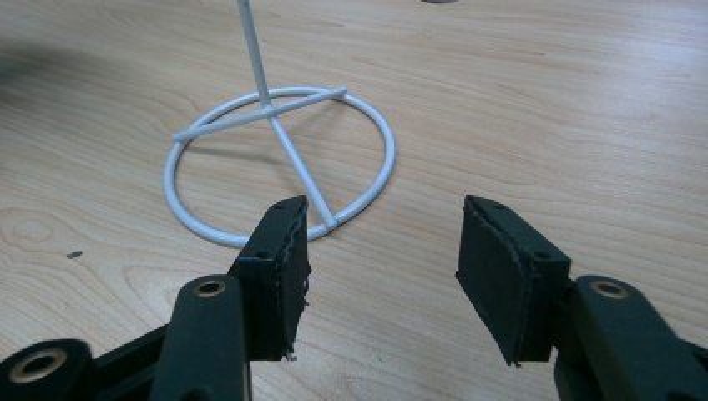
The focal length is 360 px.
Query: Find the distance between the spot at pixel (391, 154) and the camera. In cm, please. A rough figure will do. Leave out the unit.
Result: 21
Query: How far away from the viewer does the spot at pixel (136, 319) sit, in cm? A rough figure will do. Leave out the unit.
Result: 15
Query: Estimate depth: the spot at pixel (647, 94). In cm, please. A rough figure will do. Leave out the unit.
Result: 24
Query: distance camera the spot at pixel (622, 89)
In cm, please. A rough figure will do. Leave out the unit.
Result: 25
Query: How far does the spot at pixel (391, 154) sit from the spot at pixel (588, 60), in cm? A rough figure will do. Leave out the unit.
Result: 19
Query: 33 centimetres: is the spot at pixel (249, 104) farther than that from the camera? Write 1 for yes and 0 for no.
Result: 0
